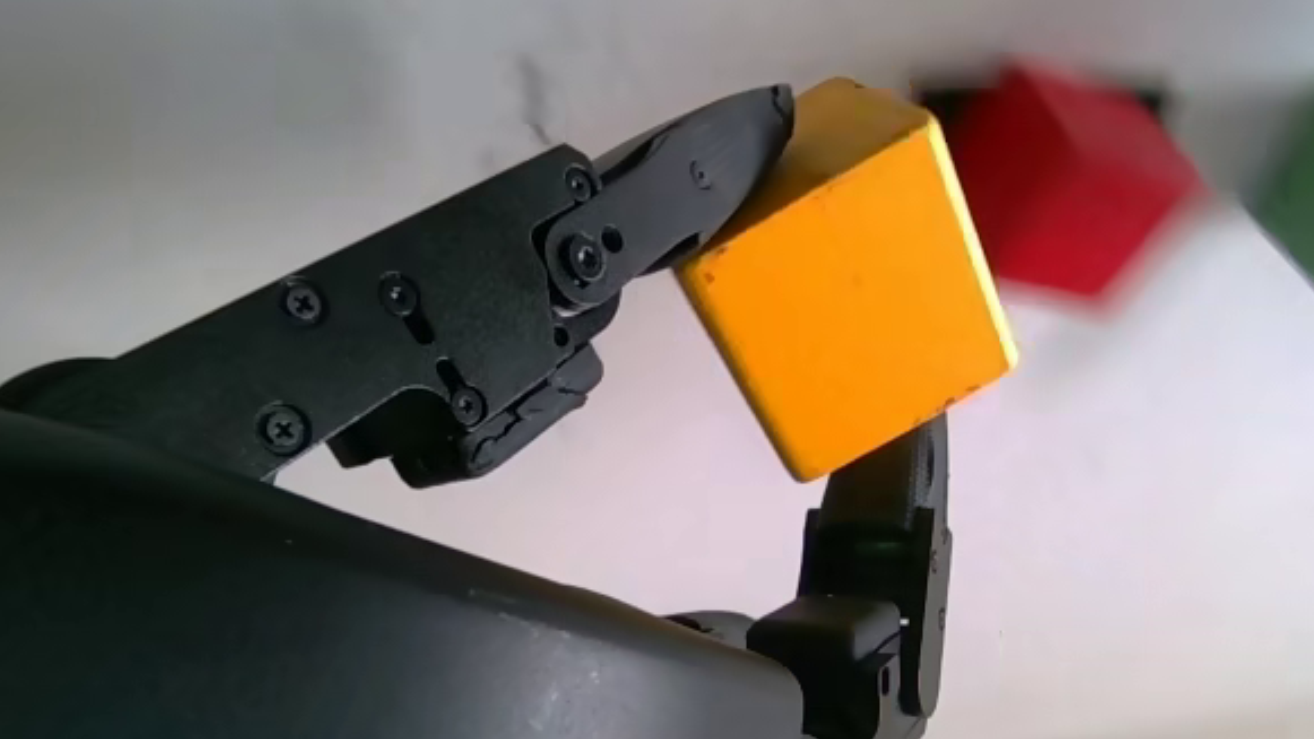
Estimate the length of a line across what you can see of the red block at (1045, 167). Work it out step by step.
Actual span: about 6.3 cm
Opposite edges: (974, 102), (1136, 250)
Span in the image = sqrt((1136 - 974)^2 + (250 - 102)^2) = 219 px
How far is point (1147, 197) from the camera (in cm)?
22.3
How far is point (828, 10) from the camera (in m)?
0.224
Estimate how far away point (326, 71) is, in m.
0.211
